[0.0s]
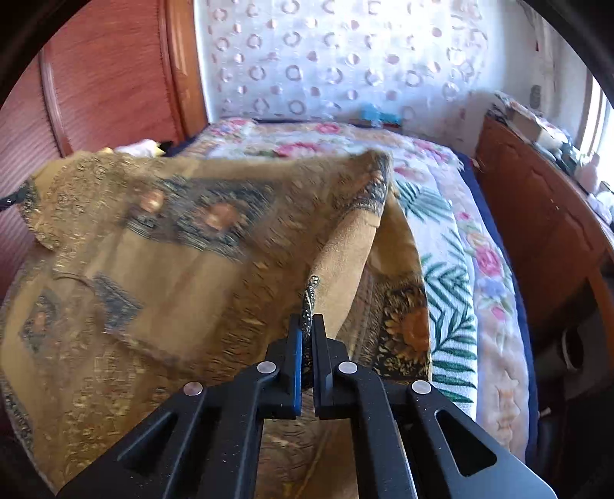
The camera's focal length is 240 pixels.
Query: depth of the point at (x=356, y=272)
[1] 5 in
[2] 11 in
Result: 1
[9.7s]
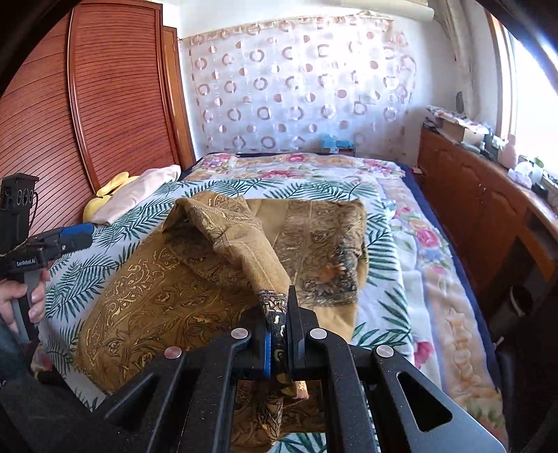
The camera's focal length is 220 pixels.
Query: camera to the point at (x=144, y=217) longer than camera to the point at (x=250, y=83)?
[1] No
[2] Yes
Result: 1
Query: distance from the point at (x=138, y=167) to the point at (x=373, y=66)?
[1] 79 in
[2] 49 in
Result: 1
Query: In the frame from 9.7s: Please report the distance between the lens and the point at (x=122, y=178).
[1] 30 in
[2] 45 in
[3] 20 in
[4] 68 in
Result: 1
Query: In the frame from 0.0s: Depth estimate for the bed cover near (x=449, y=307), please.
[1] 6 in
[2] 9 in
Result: 1
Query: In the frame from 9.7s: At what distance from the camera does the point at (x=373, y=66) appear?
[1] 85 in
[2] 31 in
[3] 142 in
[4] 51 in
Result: 4
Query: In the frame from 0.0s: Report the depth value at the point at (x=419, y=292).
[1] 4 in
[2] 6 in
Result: 2
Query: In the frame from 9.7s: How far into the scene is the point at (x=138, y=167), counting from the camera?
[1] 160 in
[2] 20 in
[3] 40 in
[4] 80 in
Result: 3
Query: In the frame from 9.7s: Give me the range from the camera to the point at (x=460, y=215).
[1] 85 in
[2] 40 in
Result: 2
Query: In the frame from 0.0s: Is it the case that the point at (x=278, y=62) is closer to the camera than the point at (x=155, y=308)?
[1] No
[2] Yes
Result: 1
